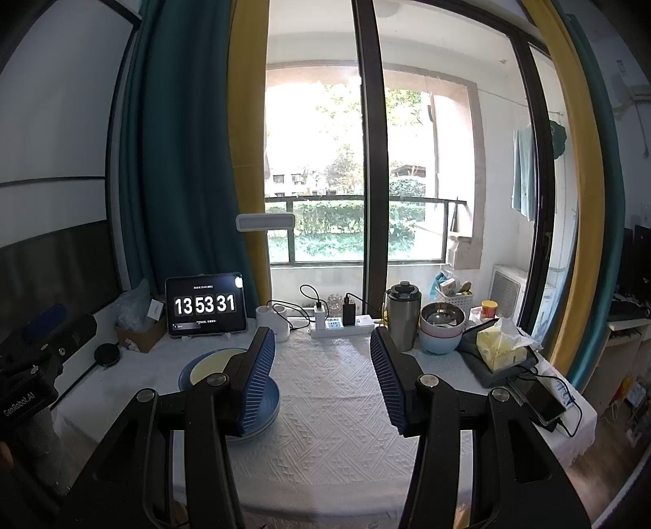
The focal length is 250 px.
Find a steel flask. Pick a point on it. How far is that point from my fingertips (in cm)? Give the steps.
Where the fingertips would meet: at (324, 334), depth ≈ 12.9 cm
Steel flask: at (402, 315), depth ≈ 56.7 cm
Forward = object depth - fingertip depth = 56.7 - 12.9 = 43.8 cm
Right of the fingertips ≈ 19.0 cm
Down from the fingertips ≈ 8.3 cm
Distance = √(forward² + right² + down²) = √(43.8² + 19.0² + 8.3²) = 48.5 cm
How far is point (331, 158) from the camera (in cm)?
197.2
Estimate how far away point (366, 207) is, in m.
0.800
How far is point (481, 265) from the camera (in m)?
2.178
